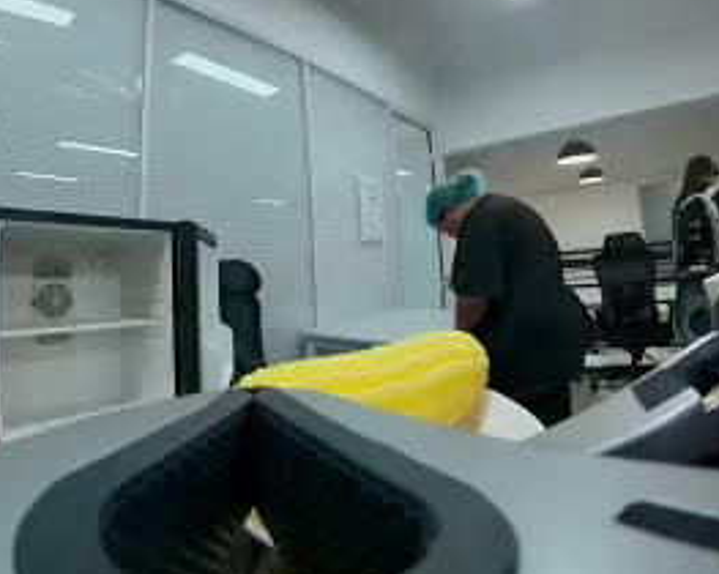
| distance from camera to the corn at (378, 375) | 166 mm |
| the point at (269, 4) depth value | 1937 mm |
| the corn at (378, 375) → the point at (548, 353) length | 1287 mm |
